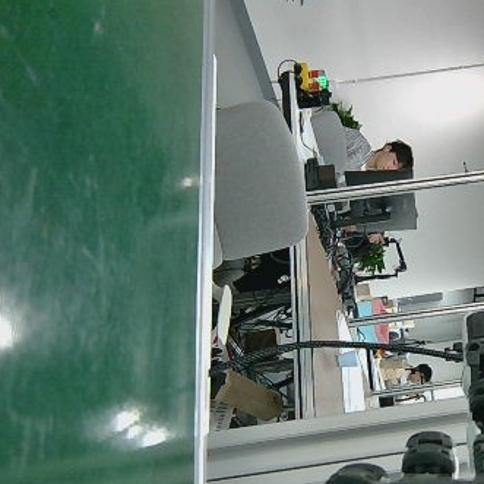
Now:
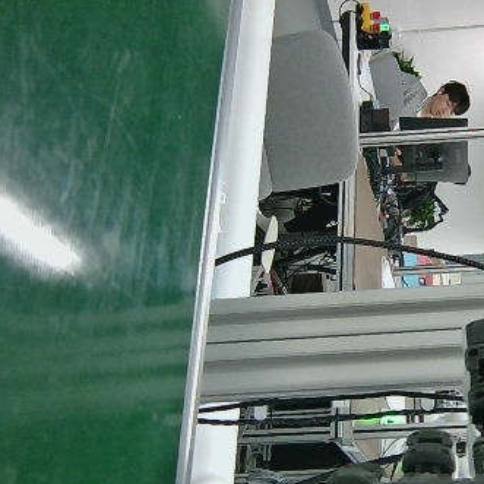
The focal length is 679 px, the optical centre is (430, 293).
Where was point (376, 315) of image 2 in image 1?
[360, 437]
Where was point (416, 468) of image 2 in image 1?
on the gripper
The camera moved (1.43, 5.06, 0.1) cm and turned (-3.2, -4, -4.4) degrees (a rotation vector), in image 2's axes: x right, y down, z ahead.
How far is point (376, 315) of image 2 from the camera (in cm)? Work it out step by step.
In image 1: (360, 437)
Lens distortion: small
Without the rotation = (360, 437) rotated by (3.2, 4, 4.4) degrees = (399, 393)
Parallax in y = 393 - 315 = 78 px
Pixels from centre = 393 - 293 = 100 px
Depth = (focal length · move down - pixels from centre · move ahead) / parallax = (679 · 5.06 - 100 · 0.1) / 78 = (3435.74 - 10) / 78 = 3425.74 / 78 = 43.9 cm
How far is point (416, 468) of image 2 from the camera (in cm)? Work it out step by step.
In image 1: it moves with the camera, so can't triangulate
Estimated depth ≈ 20.7 cm
